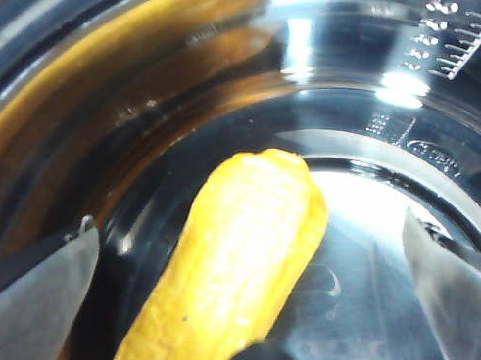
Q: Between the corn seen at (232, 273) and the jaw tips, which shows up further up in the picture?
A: the jaw tips
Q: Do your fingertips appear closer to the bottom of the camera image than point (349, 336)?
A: no
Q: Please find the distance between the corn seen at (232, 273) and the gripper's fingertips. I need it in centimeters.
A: 1.5
